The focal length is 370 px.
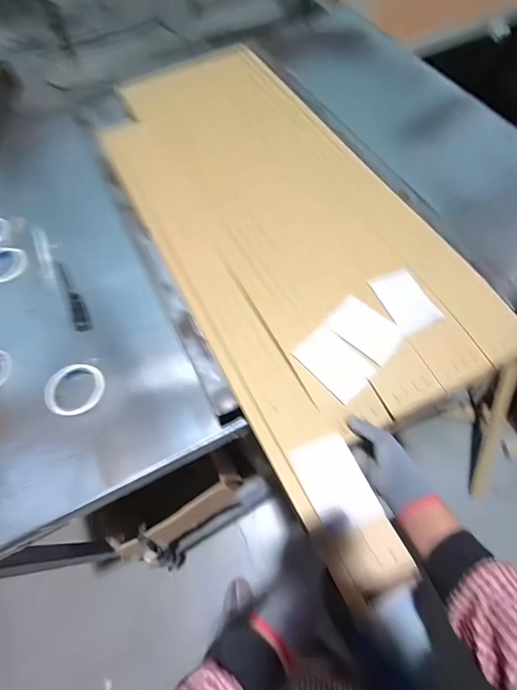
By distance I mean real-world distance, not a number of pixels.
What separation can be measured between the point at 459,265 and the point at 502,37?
1.055 m

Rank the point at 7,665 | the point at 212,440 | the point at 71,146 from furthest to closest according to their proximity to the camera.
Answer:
the point at 7,665 → the point at 71,146 → the point at 212,440

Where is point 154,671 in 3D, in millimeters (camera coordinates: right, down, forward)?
(-384, 1205, 1365)

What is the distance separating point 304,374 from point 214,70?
2.813 ft

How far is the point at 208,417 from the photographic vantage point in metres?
0.631

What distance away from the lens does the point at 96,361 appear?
67.6cm

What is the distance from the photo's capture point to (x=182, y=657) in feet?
4.677

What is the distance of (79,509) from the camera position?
56.4 centimetres

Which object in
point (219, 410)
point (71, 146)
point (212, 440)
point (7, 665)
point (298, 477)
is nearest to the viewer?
point (298, 477)

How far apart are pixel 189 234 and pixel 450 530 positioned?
60.2 cm

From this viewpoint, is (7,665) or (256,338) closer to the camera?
(256,338)

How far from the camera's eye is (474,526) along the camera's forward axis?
144.1 cm

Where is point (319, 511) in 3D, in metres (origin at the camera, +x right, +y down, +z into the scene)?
(0.077, 0.208, 0.463)

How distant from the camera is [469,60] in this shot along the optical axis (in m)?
1.694

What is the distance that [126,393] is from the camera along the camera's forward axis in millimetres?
652

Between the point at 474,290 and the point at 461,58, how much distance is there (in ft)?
5.776

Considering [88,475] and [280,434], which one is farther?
[88,475]

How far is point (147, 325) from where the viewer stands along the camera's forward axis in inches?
27.42

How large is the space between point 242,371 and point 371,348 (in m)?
0.204

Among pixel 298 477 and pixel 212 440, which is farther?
pixel 212 440

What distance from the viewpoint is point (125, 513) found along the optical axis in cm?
89.8

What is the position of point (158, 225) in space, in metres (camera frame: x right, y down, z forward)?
(-0.188, -0.224, 0.694)

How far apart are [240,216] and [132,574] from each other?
1457 millimetres
